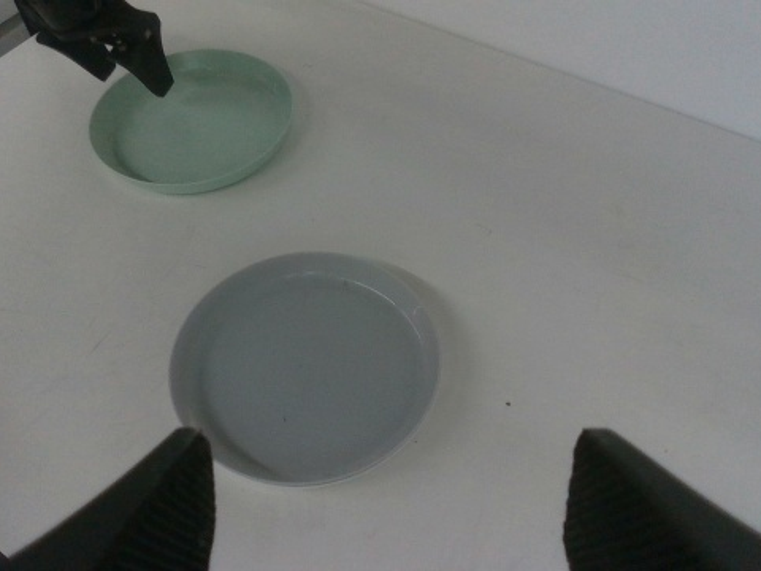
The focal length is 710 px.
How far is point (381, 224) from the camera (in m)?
0.581
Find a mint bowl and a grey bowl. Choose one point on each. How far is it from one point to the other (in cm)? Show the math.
Mint bowl: at (192, 119), depth ≈ 67.0 cm
Grey bowl: at (306, 365), depth ≈ 50.2 cm
Difference in the image plane ≈ 24.1 cm
Depth difference = 67.0 - 50.2 = 16.8 cm
Total distance = √(difference in the image plane² + depth difference²) = √(24.1² + 16.8²) = 29.4 cm
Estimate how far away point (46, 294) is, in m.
0.563
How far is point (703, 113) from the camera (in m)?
0.632
